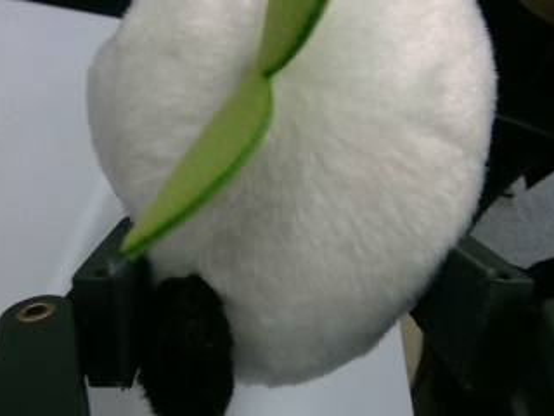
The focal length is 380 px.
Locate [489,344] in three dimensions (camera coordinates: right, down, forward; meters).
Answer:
(0.039, 0.025, 0.072)

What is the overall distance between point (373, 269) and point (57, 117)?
1.074ft

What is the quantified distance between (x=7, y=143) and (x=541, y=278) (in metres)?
0.49

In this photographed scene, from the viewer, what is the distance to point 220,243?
0.228ft

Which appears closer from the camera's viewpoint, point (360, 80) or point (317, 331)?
point (360, 80)

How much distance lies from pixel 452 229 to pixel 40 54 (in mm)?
414

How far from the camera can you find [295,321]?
0.07 meters

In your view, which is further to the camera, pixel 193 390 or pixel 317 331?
pixel 317 331

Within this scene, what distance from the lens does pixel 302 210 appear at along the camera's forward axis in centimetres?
6.7

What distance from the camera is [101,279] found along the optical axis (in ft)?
0.21

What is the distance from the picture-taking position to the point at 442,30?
7.0cm

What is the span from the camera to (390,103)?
0.07 m

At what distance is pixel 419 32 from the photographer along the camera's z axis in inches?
2.70

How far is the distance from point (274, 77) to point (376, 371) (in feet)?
0.74

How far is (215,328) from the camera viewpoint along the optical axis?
6.8 centimetres

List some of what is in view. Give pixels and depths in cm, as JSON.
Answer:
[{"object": "green felt leaf", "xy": [227, 148], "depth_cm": 6.0}]

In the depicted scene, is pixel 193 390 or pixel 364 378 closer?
pixel 193 390

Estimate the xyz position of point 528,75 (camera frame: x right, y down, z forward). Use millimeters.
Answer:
(279, -148, 439)
